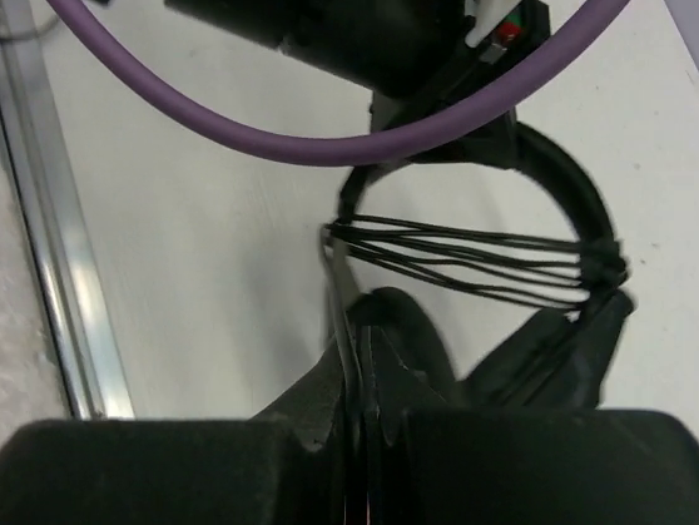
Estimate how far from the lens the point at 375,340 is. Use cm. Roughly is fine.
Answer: 12cm
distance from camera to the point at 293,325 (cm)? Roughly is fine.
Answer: 39cm
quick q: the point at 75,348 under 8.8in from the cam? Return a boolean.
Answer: False
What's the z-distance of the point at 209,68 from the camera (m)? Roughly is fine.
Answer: 0.42m
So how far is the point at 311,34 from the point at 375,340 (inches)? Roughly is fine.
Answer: 5in
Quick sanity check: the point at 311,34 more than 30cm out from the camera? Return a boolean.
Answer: False
